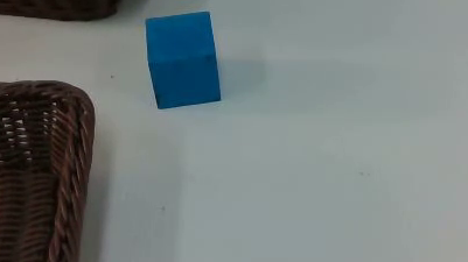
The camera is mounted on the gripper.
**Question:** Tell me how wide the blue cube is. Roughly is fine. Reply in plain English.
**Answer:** To grasp the blue cube, the gripper must open about 5 centimetres.

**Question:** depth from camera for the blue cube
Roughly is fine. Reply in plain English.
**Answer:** The camera is separated from the blue cube by 50 centimetres.

